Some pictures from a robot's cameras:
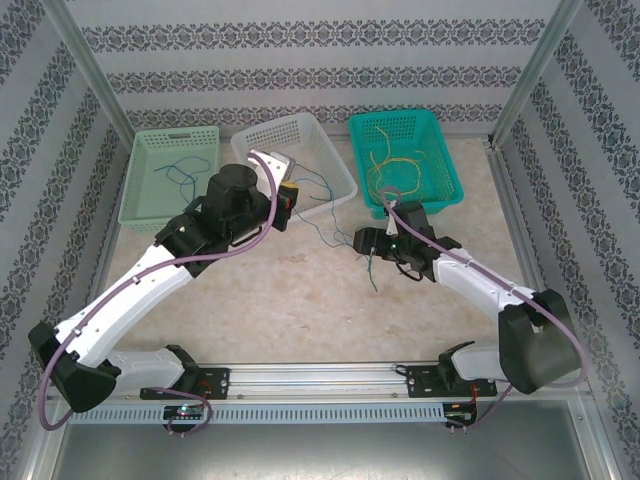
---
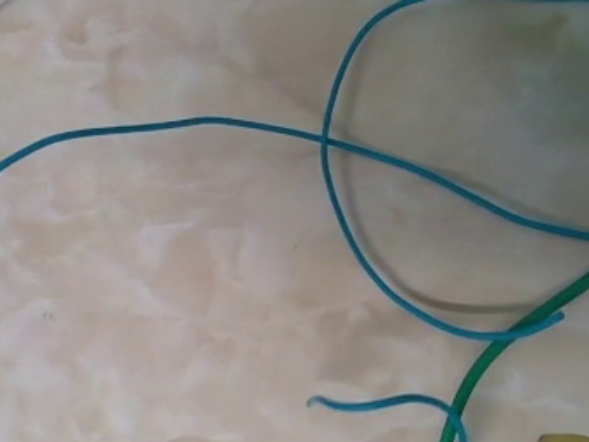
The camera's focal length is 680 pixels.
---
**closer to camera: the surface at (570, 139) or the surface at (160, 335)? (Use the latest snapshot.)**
The surface at (570, 139), by the look of it.

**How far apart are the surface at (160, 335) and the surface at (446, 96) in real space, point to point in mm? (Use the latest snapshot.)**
approx 109 millimeters

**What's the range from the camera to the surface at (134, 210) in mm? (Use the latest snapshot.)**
Around 217 millimeters.

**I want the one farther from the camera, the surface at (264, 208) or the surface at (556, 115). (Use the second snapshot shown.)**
The surface at (264, 208) is further away.

